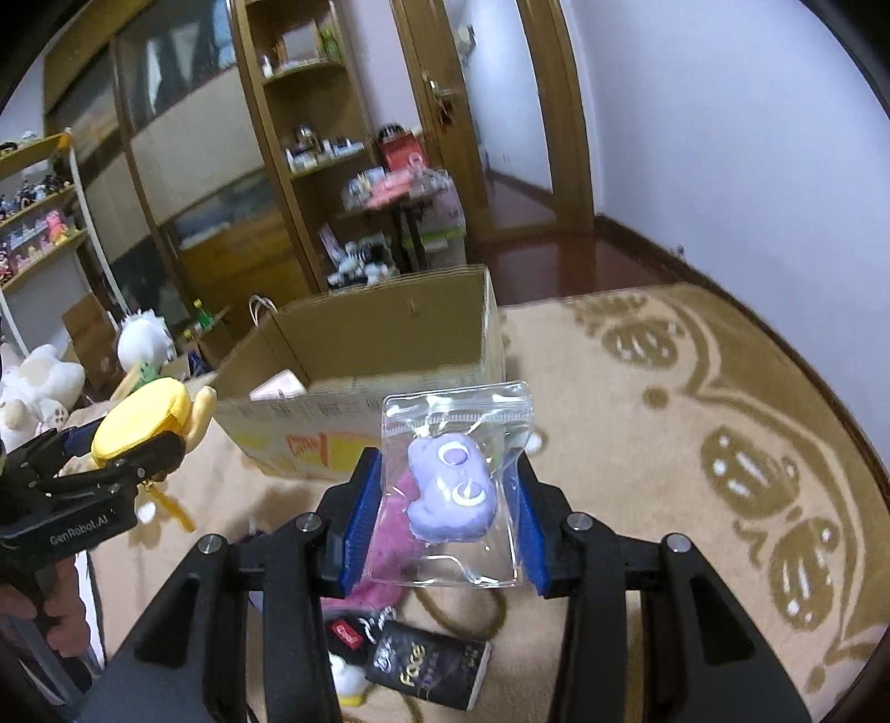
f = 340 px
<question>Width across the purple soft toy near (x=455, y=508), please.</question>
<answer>2.4 centimetres</answer>
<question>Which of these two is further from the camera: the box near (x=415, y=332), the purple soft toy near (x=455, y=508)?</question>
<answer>The box</answer>
